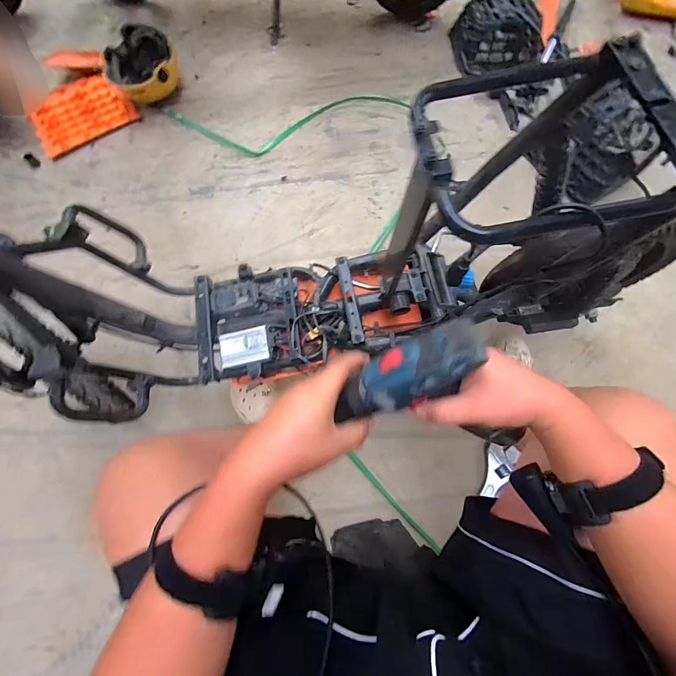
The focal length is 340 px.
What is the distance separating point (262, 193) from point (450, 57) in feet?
3.00

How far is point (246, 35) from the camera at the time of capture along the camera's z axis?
1.37 metres

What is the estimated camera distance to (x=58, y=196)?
44.79 inches

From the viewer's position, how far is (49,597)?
29.28 inches

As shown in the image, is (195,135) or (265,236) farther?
(195,135)

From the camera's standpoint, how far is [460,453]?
34.11 inches

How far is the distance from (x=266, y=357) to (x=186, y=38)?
1498 millimetres

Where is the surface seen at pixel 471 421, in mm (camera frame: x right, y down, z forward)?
(124, 77, 317)

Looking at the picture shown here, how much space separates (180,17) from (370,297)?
158.5cm

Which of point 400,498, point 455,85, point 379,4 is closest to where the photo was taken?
point 455,85

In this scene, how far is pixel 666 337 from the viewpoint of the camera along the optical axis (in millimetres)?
950

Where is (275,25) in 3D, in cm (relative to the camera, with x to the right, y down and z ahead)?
(-24.9, -125.0, 137.0)

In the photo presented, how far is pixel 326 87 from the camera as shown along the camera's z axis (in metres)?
1.29

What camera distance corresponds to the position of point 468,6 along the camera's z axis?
1257mm

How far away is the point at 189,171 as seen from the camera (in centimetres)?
114.0

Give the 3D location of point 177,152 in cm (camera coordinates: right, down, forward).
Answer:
(-54.4, -63.1, 116.1)

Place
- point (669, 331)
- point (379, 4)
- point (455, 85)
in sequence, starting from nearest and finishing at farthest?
point (455, 85) → point (669, 331) → point (379, 4)

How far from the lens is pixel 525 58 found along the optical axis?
129.9cm

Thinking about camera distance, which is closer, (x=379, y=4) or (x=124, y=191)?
(x=124, y=191)

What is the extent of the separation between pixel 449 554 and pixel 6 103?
2.52 meters

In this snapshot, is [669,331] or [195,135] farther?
[195,135]

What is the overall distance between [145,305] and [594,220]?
1013 mm

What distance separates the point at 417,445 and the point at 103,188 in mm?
1289
